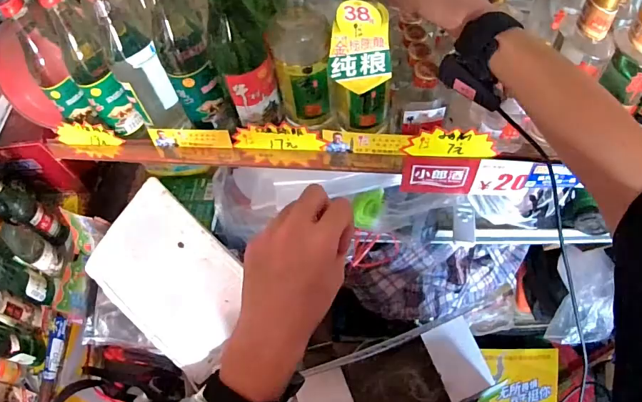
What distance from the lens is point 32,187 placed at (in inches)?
39.71

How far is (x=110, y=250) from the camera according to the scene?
0.776 metres

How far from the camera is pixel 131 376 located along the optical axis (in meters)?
0.815

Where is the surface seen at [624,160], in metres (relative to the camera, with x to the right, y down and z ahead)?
(0.226, -0.026, 0.269)

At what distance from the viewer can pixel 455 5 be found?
1.189 ft

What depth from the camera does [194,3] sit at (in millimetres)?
440

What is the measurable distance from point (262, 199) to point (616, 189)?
535mm

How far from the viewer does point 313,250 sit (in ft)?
1.085

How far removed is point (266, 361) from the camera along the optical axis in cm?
31.8

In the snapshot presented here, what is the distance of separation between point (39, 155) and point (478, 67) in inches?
38.42

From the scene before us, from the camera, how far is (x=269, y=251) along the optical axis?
346 millimetres

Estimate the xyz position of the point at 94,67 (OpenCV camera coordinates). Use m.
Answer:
(-0.278, -0.162, 0.469)

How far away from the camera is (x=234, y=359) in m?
0.330

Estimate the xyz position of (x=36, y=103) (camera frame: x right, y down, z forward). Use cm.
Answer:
(-55.9, -18.5, 72.0)
